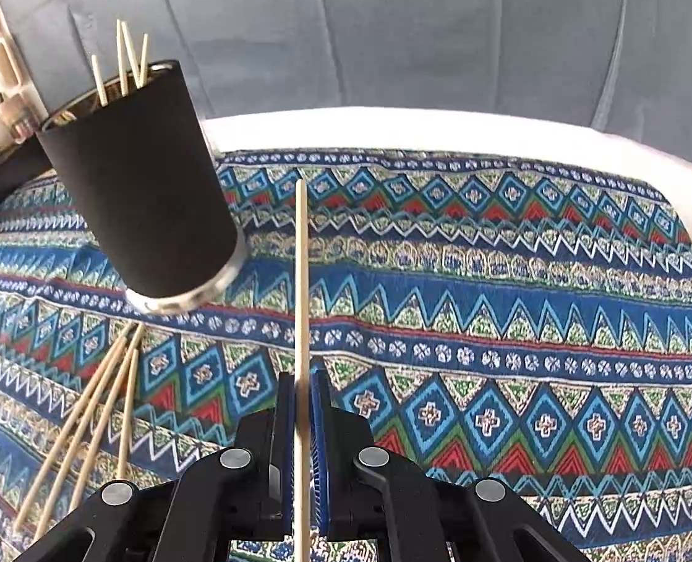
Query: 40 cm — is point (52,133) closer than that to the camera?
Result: yep
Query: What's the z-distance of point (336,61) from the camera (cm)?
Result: Its depth is about 41.9 cm.
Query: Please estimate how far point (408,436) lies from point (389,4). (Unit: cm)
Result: Just about 42.7 cm.
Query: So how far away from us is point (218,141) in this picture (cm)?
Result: It's about 48.1 cm away.
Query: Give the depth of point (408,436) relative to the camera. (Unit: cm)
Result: Maybe 19.7 cm.
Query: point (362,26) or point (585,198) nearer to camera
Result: It looks like point (585,198) is nearer.
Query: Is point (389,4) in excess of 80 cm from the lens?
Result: nope
